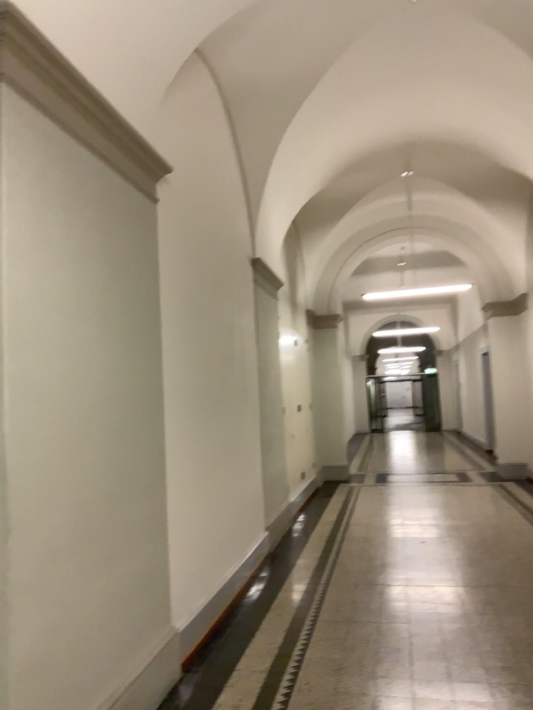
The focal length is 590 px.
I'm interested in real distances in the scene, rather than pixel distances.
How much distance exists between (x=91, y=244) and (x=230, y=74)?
2.94 m

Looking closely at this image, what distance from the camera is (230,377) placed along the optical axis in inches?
177

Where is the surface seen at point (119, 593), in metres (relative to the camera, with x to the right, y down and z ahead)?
(-0.70, 1.19, 2.85)

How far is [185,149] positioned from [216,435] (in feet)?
6.95

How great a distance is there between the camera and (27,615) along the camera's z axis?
214 centimetres

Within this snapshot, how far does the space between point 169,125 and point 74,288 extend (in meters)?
1.83

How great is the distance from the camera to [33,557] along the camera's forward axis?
7.28 ft

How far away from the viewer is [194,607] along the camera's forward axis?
3.76m

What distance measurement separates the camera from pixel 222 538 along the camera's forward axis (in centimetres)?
436

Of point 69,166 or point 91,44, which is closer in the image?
point 69,166

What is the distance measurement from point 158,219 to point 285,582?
9.95 ft

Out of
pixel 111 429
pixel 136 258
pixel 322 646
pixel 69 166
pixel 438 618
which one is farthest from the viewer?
pixel 438 618

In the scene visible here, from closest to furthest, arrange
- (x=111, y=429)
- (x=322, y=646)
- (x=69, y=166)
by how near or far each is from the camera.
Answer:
1. (x=69, y=166)
2. (x=111, y=429)
3. (x=322, y=646)

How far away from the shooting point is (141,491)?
10.5 feet

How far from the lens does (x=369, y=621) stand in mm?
3939

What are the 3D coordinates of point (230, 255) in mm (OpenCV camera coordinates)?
(-275, -727, 4664)

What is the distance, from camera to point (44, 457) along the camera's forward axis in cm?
228

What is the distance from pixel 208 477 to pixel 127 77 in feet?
8.58

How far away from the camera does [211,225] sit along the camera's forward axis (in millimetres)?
4680

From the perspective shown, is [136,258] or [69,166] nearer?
[69,166]

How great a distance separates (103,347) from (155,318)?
0.80 metres

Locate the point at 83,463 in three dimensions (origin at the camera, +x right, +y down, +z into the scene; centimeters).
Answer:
(-78, 50, 255)
